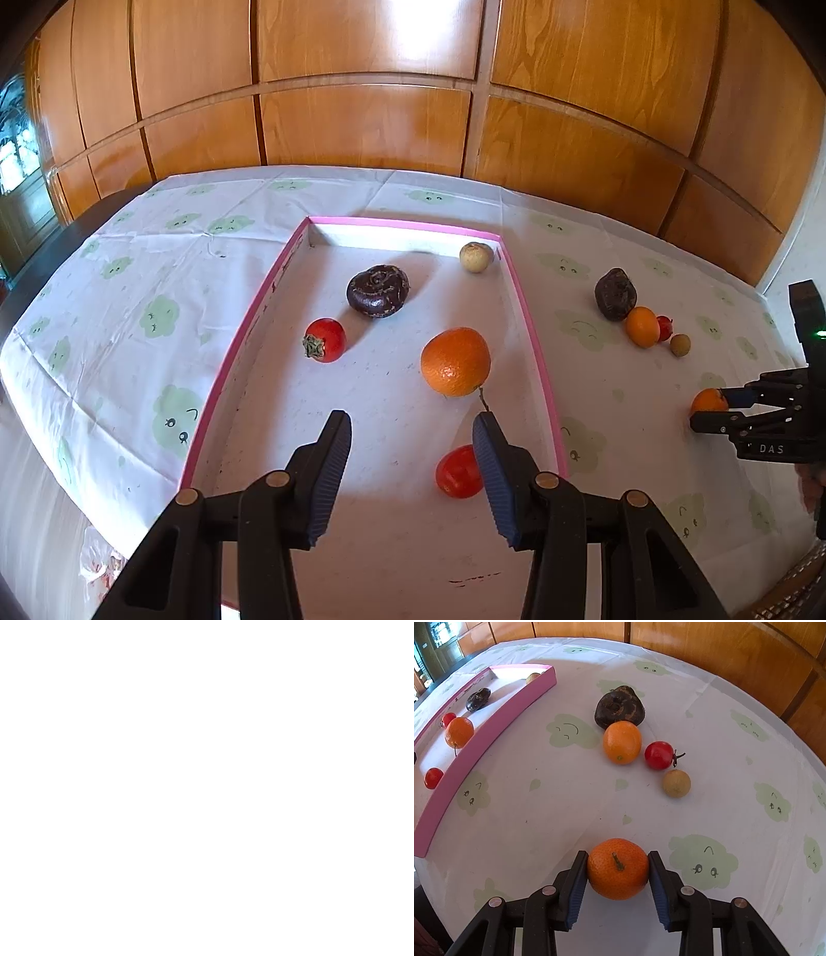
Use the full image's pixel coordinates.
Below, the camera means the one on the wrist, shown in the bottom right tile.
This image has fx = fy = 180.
At what distance from the camera does the tablecloth at <561, 807> appear?

around 14.4 cm

Nearer to camera: pixel <576, 935>, or pixel <564, 781>?

pixel <576, 935>

I'd like the distance from the camera to pixel <500, 706>.

around 16.0 cm

Work out how far pixel <498, 760> is from the camera's viewpoint.

around 16.5 cm

Any idea how far pixel <609, 763> is from the tablecloth at <561, 807>?

around 5.8 cm

how far is it pixel <744, 878> to pixel <564, 781>

around 18.3 cm

I need to know if pixel <609, 763> is closer than 6.9 cm to the camera.

no

Compute the depth of pixel <643, 826> in camera coordinates.

around 14.0 cm

